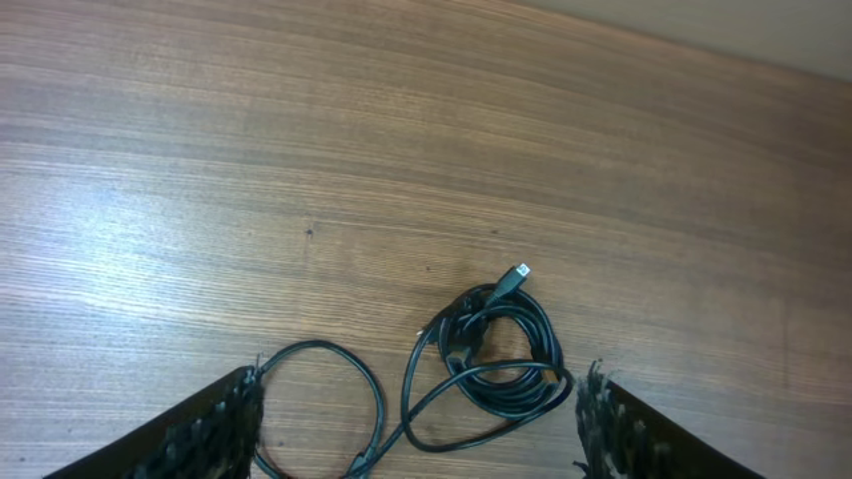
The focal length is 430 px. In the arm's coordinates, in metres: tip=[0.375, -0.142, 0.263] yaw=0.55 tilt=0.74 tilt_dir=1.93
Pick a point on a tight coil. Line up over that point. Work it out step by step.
Tight coil: at (502, 349)
Going straight down, the gripper lands at: (367, 368)
Error right in the picture ≈ 0.118 m
Error up in the picture ≈ 0.017 m
Picture right, in the arm's axes = (cos(yaw), sin(yaw)) = (cos(0.55), sin(0.55)) = (0.853, 0.523)
Picture up, in the arm's axes = (-sin(yaw), cos(yaw)) = (-0.523, 0.853)
Move = error right × picture right + error up × picture up = 0.118 × (0.853, 0.523) + 0.017 × (-0.523, 0.853) = (0.092, 0.076) m
New position = tip + move = (0.375, -0.142) + (0.092, 0.076) = (0.467, -0.066) m
Length of the move = √(0.092² + 0.076²) = 0.119 m
Lined up already (within 0.02 m)? 0.119 ≥ 0.02, so no
